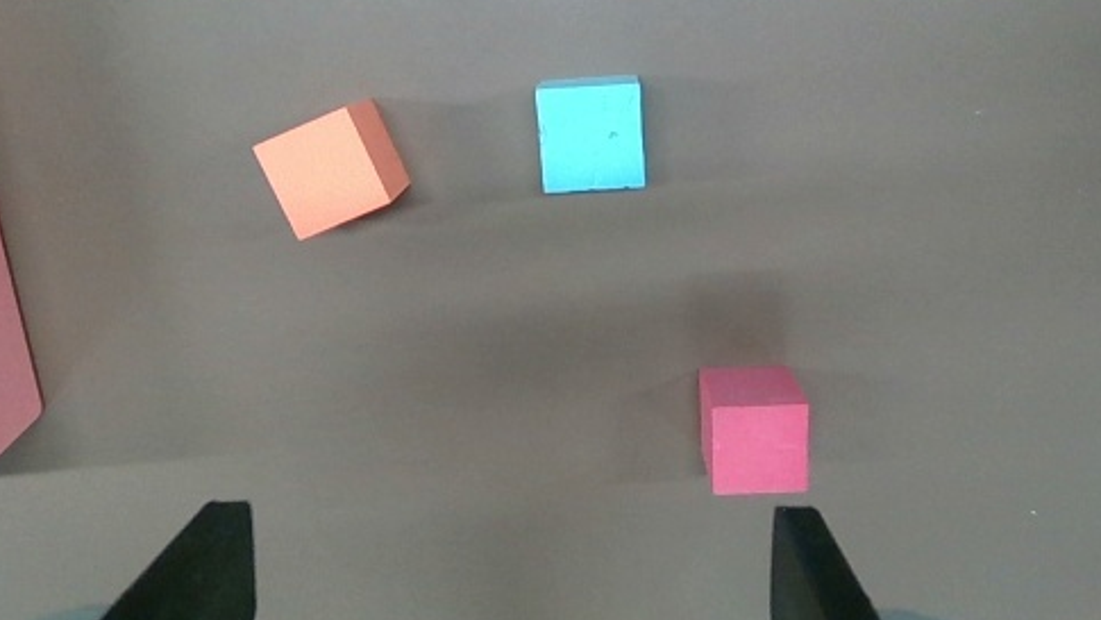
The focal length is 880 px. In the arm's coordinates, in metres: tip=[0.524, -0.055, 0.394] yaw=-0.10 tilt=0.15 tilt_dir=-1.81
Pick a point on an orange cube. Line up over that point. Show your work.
Orange cube: pixel (334, 166)
Spot straight below the gripper: (566, 162)
Offset right in the picture ≈ -0.131 m
Offset up in the picture ≈ 0.000 m
Picture right, in the arm's axes = (cos(yaw), sin(yaw)) = (cos(-0.10), sin(-0.10)) = (0.995, -0.100)
Picture up, in the arm's axes = (-sin(yaw), cos(yaw)) = (0.100, 0.995)
Move = offset right × picture right + offset up × picture up = -0.131 × (0.995, -0.100) + 0.000 × (0.100, 0.995) = (-0.130, 0.013) m
Target = tip + move = (0.524, -0.055) + (-0.130, 0.013) = (0.394, -0.042) m
Length of the move = √((-0.130)² + 0.013²) = 0.131 m
Lined up already (within 0.02 m)? 0.131 ≥ 0.02, so no
